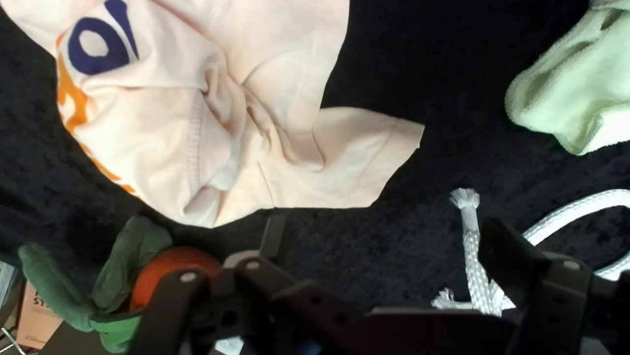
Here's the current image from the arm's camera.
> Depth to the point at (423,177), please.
Around 29.4 cm.
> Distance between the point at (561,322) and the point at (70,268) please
38.2 cm
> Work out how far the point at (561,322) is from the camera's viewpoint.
Roughly 8.4 cm.
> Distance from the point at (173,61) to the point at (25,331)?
99.1 cm
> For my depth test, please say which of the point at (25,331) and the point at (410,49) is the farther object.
The point at (25,331) sits farther back.
